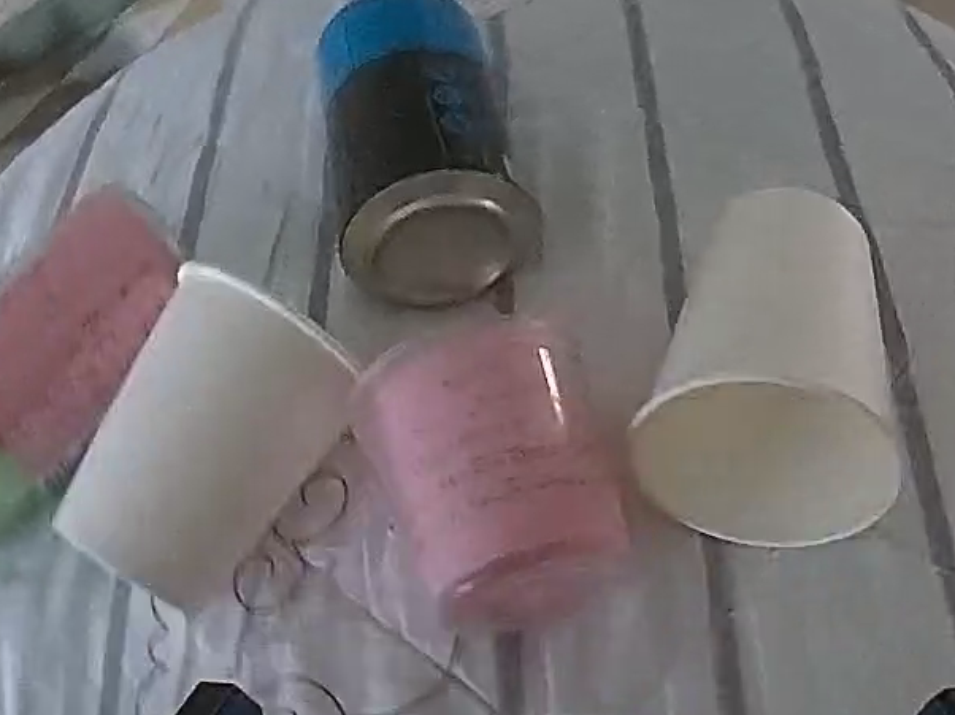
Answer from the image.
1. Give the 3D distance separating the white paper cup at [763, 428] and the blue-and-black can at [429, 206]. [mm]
125 mm
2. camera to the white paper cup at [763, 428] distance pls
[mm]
237 mm
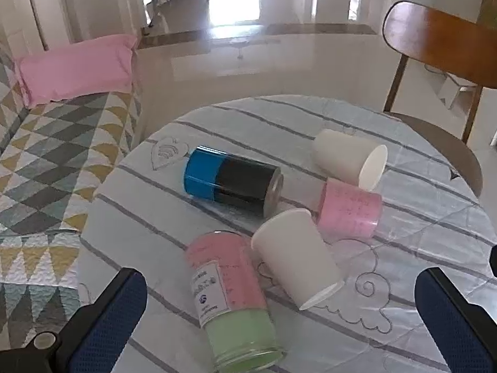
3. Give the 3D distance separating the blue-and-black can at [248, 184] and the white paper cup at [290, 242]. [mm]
94 mm
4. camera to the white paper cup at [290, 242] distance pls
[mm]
318 mm
